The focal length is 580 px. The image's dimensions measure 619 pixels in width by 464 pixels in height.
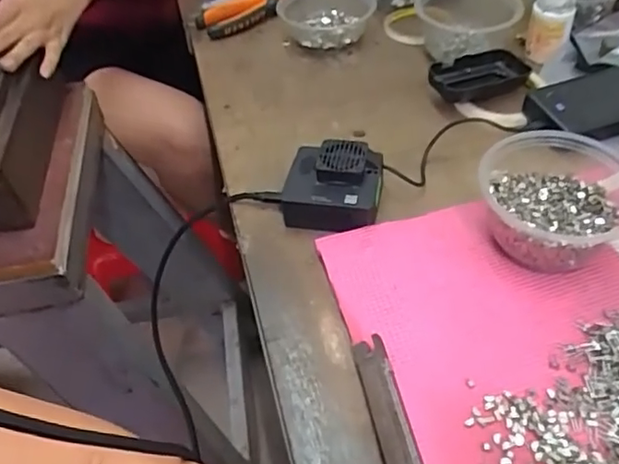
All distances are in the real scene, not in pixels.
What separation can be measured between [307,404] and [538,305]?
7.02 inches

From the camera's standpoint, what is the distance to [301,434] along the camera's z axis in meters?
0.379

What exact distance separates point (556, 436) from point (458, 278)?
0.424 ft

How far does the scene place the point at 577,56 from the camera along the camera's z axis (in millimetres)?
618

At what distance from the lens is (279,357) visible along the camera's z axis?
0.422 m

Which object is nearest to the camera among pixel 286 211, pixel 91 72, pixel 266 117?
pixel 286 211

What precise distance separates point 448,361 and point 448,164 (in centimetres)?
21.1

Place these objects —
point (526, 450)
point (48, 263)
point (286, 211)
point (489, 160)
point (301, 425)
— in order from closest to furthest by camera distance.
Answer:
point (526, 450), point (301, 425), point (489, 160), point (286, 211), point (48, 263)

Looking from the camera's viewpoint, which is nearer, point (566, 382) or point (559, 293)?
point (566, 382)

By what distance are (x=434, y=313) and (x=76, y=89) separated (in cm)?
54.2

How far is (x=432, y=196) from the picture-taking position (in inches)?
20.06

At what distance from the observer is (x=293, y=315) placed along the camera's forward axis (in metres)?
0.438

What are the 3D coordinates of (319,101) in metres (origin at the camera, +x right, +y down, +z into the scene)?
(0.011, -0.137, 0.606)

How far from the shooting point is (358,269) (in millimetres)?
450

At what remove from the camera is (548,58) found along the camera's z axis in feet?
2.063

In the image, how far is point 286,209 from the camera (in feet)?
1.597

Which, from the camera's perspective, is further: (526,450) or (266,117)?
(266,117)

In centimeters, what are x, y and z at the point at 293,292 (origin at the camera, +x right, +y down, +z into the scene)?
(-1.1, 4.6, 45.2)

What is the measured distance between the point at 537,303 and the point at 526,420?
0.304ft

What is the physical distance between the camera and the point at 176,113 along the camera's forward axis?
0.838 m

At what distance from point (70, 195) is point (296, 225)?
0.935 ft

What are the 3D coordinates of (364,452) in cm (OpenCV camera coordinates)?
(3.5, 13.8, 37.1)

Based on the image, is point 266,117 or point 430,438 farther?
point 266,117
